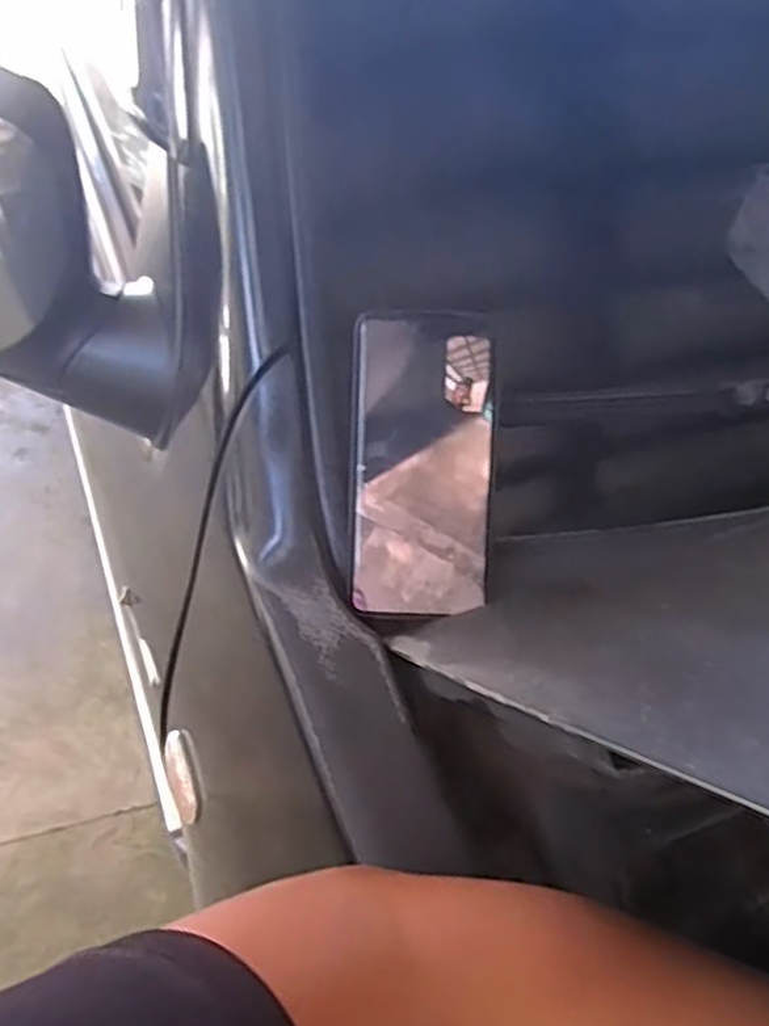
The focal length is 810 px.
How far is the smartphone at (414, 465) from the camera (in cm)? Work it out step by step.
Opposite edges: (427, 315), (420, 615)
True size parallel to the image plane ≈ 16.3 cm
Size in pixels = √((427 - 420)² + (615 - 315)²) = 300 px
Depth = focal length · true size / size in pixels = 810 · 16.3 / 300 = 44.0 cm
